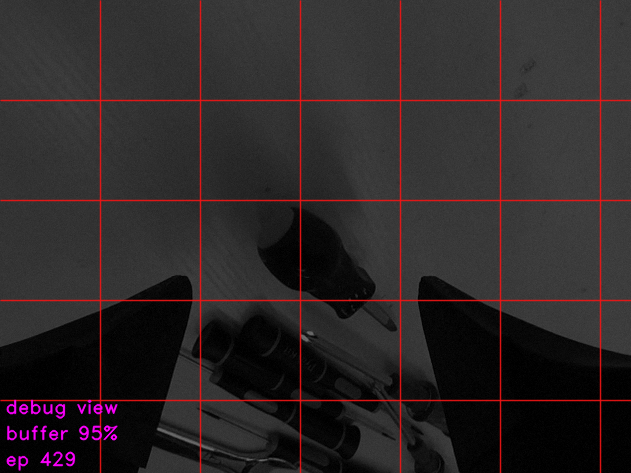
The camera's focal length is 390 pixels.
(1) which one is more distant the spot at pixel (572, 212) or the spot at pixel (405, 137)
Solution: the spot at pixel (572, 212)
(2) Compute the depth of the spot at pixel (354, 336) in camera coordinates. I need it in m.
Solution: around 0.217 meters
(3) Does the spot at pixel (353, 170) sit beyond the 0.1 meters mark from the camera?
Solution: yes
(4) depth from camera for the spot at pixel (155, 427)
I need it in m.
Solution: around 0.121 meters
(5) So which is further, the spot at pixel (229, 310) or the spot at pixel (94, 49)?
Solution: the spot at pixel (229, 310)
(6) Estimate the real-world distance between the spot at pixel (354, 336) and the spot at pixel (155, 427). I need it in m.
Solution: around 0.120 meters
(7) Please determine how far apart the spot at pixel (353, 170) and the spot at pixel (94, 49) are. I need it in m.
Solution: around 0.118 meters
